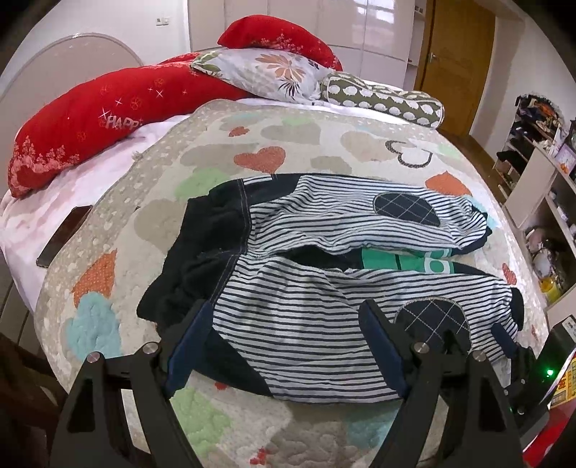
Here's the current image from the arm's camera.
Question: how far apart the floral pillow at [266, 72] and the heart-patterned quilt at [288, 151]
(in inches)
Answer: 14.8

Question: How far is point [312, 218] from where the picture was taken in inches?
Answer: 9.7

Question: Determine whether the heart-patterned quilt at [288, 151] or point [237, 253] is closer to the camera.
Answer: point [237, 253]

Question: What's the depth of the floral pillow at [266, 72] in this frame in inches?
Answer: 20.3

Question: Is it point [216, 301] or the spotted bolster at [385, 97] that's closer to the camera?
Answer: point [216, 301]

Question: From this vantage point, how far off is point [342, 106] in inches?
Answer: 22.6

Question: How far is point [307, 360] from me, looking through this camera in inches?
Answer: 6.4

